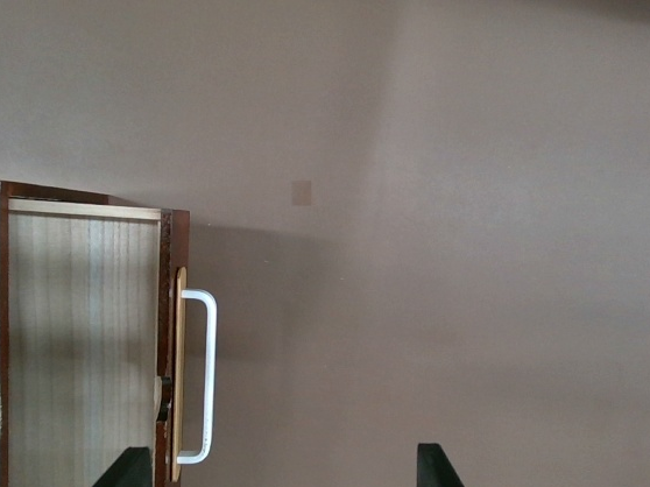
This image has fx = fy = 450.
1. Measured only along the gripper's pointing direction, how far away from the fingertips is the smooth white loop handle?
9.7 inches
2. Sideways move to line up with the smooth white loop handle, please.
left 4.2 inches
3. Operator here: in the gripper camera, should I jog up or down to aim at the smooth white loop handle?
down
